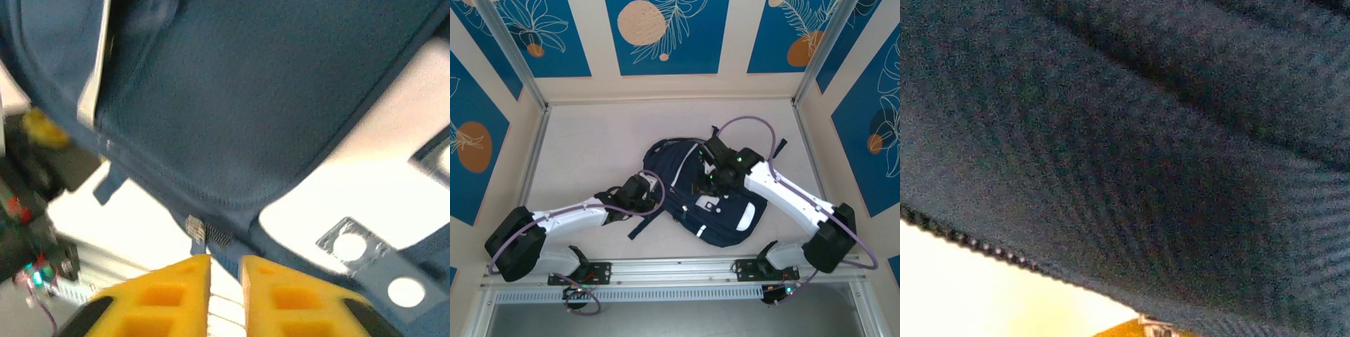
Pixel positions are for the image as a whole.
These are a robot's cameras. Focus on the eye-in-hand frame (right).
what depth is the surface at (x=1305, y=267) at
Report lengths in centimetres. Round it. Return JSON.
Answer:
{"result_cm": 5}
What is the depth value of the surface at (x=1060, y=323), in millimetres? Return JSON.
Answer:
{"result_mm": 133}
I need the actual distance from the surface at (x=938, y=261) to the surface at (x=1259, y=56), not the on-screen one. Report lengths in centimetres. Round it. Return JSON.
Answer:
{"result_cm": 12}
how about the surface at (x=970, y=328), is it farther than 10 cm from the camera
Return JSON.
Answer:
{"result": true}
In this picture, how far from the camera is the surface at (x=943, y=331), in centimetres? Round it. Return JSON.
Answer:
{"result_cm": 13}
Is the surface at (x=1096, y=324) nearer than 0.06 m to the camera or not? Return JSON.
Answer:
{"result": false}
